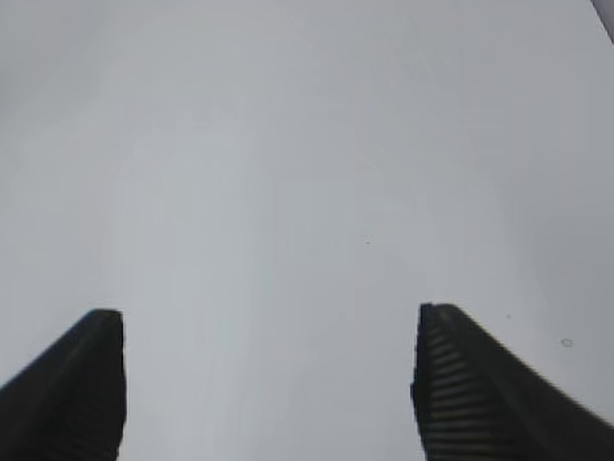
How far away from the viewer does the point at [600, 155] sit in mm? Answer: 464 millimeters.
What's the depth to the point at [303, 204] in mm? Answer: 427 millimeters.
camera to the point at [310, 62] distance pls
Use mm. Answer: 507 millimeters.
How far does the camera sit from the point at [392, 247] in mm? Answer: 411 millimeters.
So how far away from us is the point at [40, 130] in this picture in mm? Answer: 453 millimeters.
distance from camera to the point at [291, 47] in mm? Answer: 517 millimeters.
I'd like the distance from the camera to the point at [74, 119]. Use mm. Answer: 460 millimeters.
